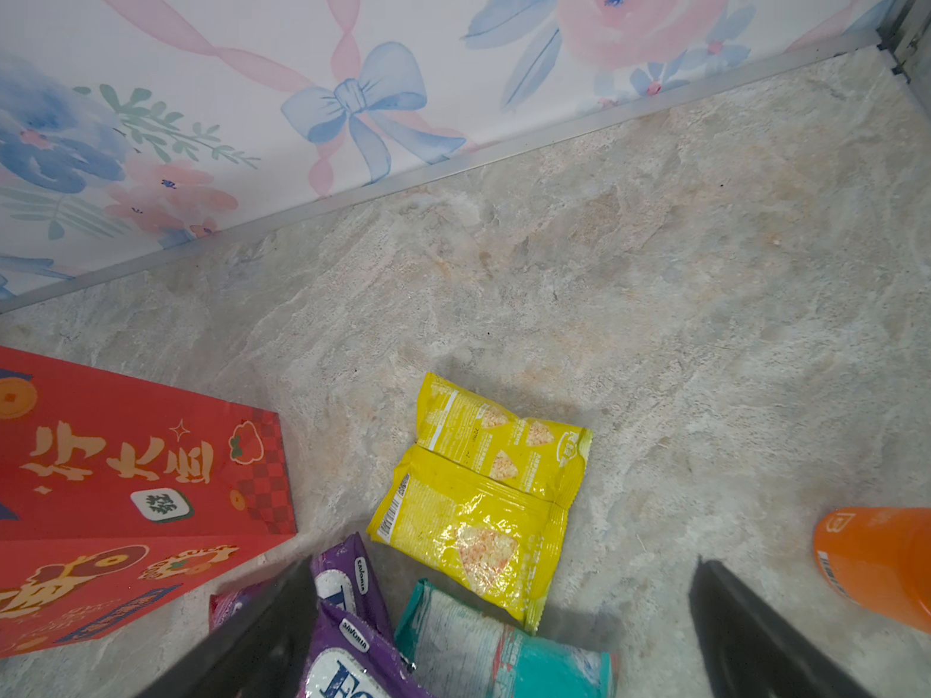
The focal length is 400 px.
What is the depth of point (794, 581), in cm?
24.8
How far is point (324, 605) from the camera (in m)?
0.262
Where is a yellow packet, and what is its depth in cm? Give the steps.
Location: (486, 534)
Opposite edges: (386, 495), (554, 574)
Apparent size = √((554 − 386)² + (574 − 495)²) = 186 px
True size ≈ 13.6 cm
Distance from the camera = focal length × true size ÷ apparent size = 400 × 13.6 ÷ 186 = 29.2 cm
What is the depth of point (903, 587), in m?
0.173
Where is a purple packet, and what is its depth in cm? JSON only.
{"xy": [356, 674], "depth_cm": 24.3}
